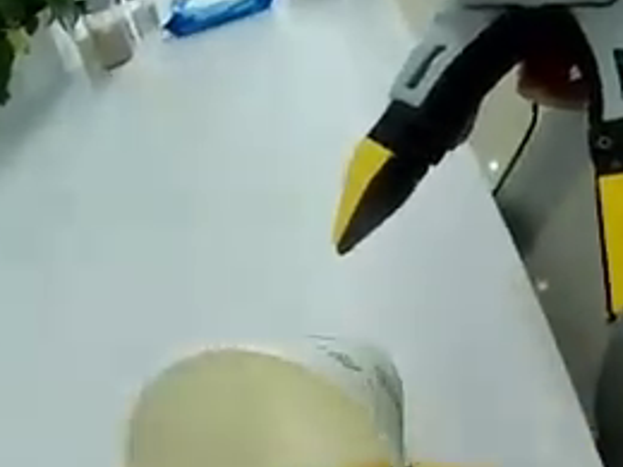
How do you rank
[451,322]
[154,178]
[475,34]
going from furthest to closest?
[154,178] → [451,322] → [475,34]

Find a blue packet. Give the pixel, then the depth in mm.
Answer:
[221,5], 719 mm

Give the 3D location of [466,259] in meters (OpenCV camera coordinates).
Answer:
(0.113, 0.020, 0.361)

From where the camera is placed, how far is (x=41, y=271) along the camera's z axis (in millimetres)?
453

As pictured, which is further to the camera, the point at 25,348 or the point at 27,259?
the point at 27,259

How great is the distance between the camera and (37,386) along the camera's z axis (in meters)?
0.366

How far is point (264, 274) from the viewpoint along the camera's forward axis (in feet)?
1.289

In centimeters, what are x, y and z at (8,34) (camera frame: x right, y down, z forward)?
(-44.6, -27.4, 59.3)

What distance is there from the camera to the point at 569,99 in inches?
8.93

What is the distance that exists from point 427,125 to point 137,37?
2.319 feet

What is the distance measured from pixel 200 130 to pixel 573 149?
1.257 feet

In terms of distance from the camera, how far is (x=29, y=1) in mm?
585

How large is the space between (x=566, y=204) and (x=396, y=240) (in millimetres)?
134

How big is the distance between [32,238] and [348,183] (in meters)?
0.420

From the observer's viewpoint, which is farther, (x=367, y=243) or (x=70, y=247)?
(x=70, y=247)

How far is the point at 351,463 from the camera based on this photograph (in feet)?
0.322

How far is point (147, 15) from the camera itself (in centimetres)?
76.3

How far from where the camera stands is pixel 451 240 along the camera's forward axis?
14.77 inches
